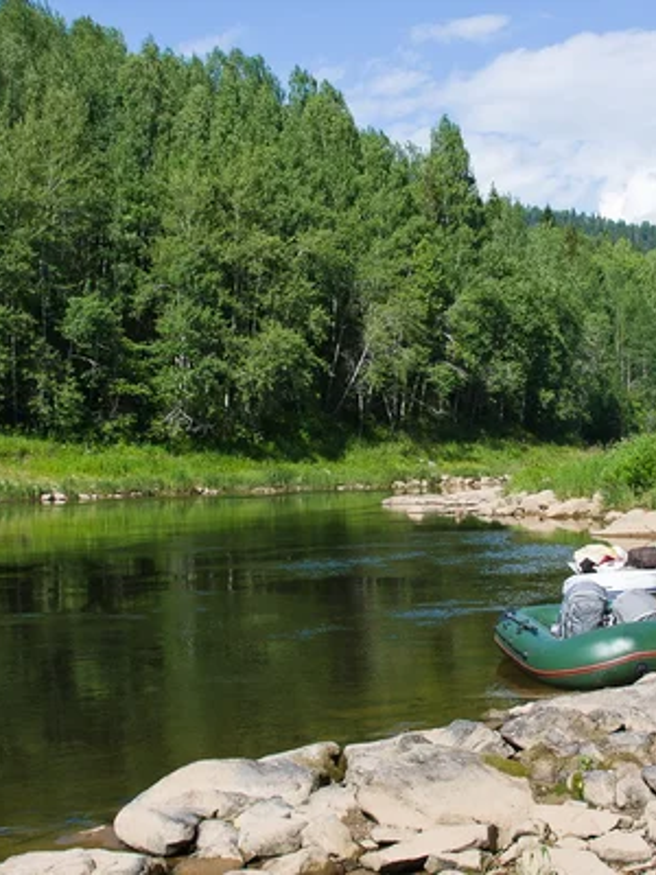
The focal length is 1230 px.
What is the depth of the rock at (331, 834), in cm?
746.5
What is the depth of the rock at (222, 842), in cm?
764.5
